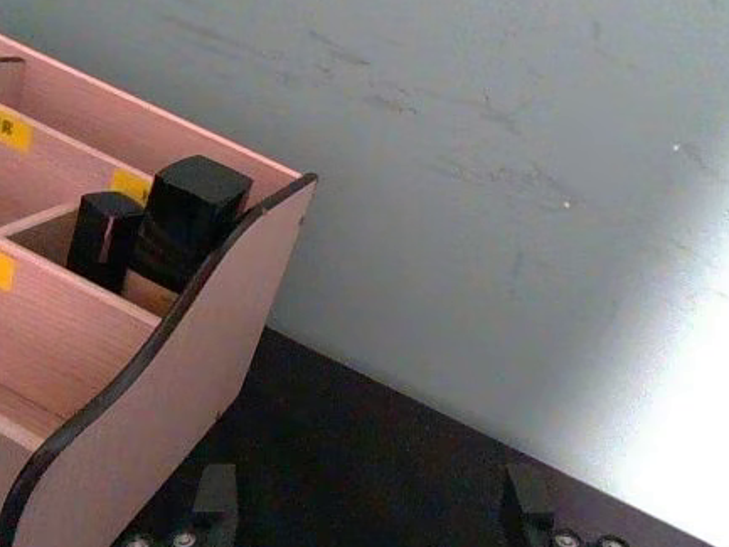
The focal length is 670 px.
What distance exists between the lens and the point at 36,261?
229 millimetres

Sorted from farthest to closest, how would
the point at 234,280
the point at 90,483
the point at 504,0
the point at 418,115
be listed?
1. the point at 418,115
2. the point at 504,0
3. the point at 234,280
4. the point at 90,483

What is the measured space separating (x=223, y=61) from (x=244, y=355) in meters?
0.187

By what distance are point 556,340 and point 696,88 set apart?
16.3 cm

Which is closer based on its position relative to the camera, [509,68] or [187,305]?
[187,305]

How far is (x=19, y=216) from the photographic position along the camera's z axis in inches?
11.78

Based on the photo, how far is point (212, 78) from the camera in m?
0.411

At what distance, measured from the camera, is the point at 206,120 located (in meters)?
0.422

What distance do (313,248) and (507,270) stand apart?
0.407ft

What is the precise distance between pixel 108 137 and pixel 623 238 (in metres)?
0.288

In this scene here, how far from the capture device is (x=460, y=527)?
1.141ft

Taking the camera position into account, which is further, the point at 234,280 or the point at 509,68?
the point at 509,68

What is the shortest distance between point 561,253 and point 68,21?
1.131 feet

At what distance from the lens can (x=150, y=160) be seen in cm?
33.0

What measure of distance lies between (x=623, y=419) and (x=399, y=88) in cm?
24.9

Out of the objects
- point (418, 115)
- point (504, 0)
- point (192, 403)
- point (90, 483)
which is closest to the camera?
point (90, 483)

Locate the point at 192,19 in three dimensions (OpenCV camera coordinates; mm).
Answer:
(-105, -155, 401)

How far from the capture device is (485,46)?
36.8 cm

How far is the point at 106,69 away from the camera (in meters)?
0.426

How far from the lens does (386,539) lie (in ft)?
1.054

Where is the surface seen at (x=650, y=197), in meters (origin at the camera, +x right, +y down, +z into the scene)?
(0.159, -0.042, 0.375)

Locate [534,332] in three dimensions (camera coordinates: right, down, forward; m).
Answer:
(0.106, 0.037, 0.418)

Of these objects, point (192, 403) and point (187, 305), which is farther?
point (192, 403)
